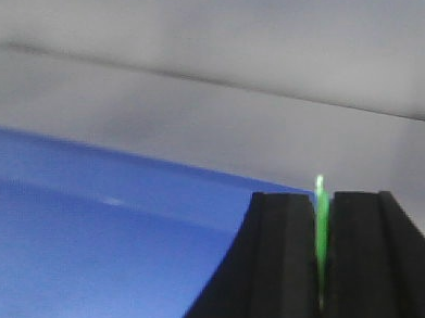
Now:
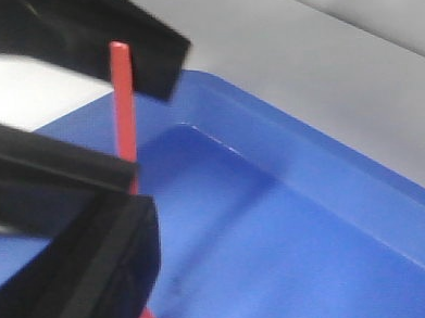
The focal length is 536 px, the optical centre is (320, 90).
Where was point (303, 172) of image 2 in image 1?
[70, 176]
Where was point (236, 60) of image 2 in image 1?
[19, 114]
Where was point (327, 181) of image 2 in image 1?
[90, 177]
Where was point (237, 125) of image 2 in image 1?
[10, 156]
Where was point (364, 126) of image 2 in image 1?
[136, 137]
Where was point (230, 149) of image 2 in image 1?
[9, 178]
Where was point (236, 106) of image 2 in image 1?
[5, 142]
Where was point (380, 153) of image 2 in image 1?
[148, 152]
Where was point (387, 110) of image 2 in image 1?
[157, 122]
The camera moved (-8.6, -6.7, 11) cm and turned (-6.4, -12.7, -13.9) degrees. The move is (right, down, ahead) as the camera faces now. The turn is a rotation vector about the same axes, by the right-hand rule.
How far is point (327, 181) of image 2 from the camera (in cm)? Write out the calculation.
Match in image 1: (90, 177)
Lens distortion: small
Corrected for the turn = (90, 177) rotated by (6.4, 12.7, 13.9) degrees = (215, 73)
Disparity in x = 215 - 327 = -112 px
Pixels from centre = 215 - 320 = -105 px
Depth = (focal length * move right - pixels from centre * move ahead) / disparity = (536 * (-8.6) - (-105) * 11) / (-112) = (-4609.6 - (-1155)) / (-112) = -3454.6 / (-112) = 30.8 cm
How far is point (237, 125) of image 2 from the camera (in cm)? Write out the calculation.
Match in image 1: (10, 156)
Lens distortion: small
Corrected for the turn = (10, 156) rotated by (6.4, 12.7, 13.9) degrees = (153, 37)
Disparity in y = 37 - 125 = -88 px
Pixels from centre = 37 - 90 = -53 px
Depth = (focal length * move down - pixels from centre * move ahead) / disparity = (536 * (-6.7) - (-53) * 11) / (-88) = (-3591.2 - (-583)) / (-88) = -3008.2 / (-88) = 34.2 cm
